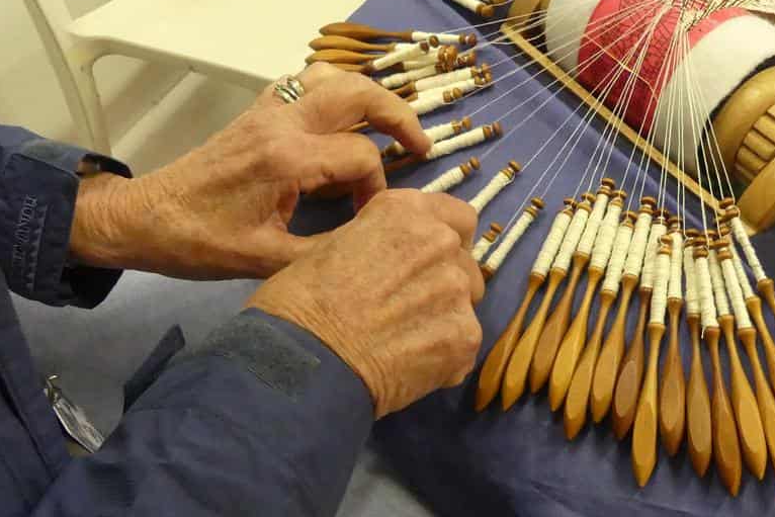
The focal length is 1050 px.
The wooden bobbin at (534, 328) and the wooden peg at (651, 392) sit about 5.9 cm from each other.
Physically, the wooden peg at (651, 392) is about 10.3 cm in length.
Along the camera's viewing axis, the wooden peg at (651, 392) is 43.8 cm out.
